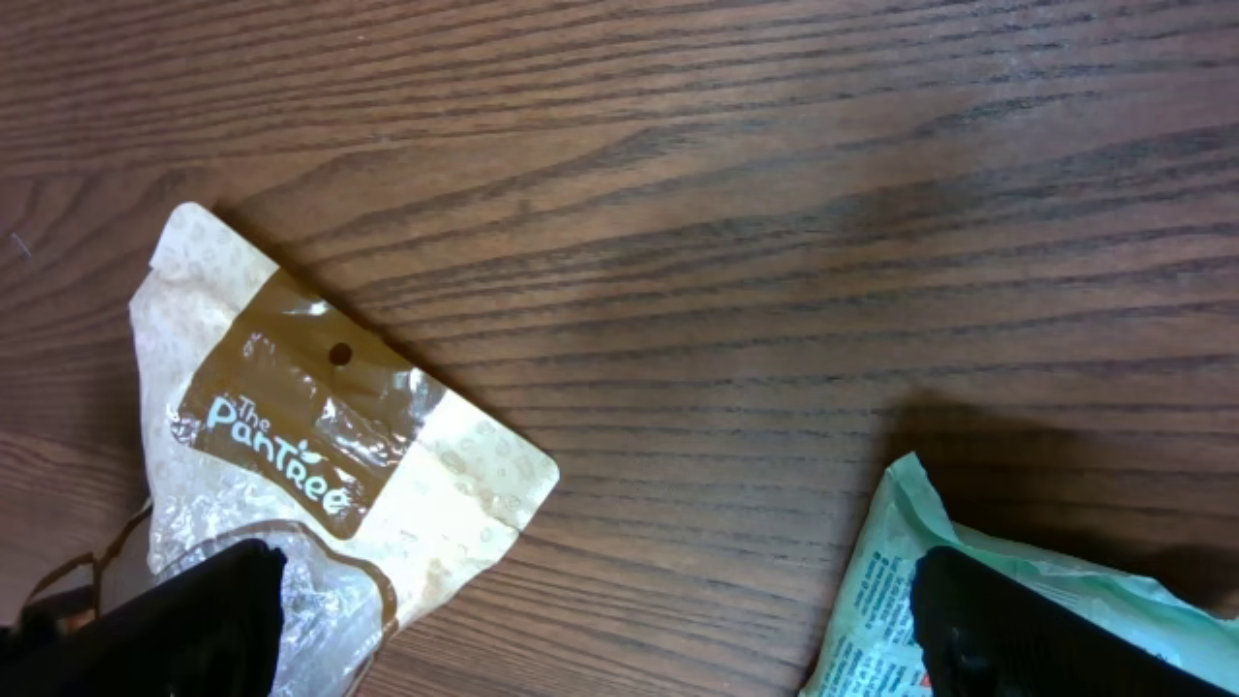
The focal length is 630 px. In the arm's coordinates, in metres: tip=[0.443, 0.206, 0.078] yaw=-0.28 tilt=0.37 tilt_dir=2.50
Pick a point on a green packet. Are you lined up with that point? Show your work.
Green packet: at (872, 651)
Where the gripper would land: (722, 390)
Gap right in the picture: about 0.044 m
Gap up in the picture: about -0.052 m
Picture right, in the arm's axes = (cos(yaw), sin(yaw)) = (cos(-0.28), sin(-0.28)) = (0.961, -0.276)
Picture up, in the arm's axes = (-sin(yaw), cos(yaw)) = (0.276, 0.961)
Move = gap right * picture right + gap up * picture up = 0.044 * (0.961, -0.276) + (-0.052) * (0.276, 0.961) = (0.028, -0.062) m
Target = tip + move = (0.443, 0.206) + (0.028, -0.062) = (0.471, 0.144) m
Length of the move = sqrt(0.028^2 + (-0.062)^2) = 0.068 m
Lined up (within 0.02 m)? 0.068 >= 0.02, so no
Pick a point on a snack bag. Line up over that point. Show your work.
Snack bag: at (320, 454)
Where the gripper would land: (722, 390)
Gap right in the picture: about -0.129 m
Gap up in the picture: about -0.035 m
Picture right, in the arm's axes = (cos(yaw), sin(yaw)) = (cos(-0.28), sin(-0.28)) = (0.961, -0.276)
Picture up, in the arm's axes = (-sin(yaw), cos(yaw)) = (0.276, 0.961)
Move = gap right * picture right + gap up * picture up = -0.129 * (0.961, -0.276) + (-0.035) * (0.276, 0.961) = (-0.134, 0.002) m
Target = tip + move = (0.443, 0.206) + (-0.134, 0.002) = (0.309, 0.208) m
Length of the move = sqrt((-0.134)^2 + 0.002^2) = 0.134 m
Lined up before moving (within 0.02 m)? 0.134 >= 0.02, so no
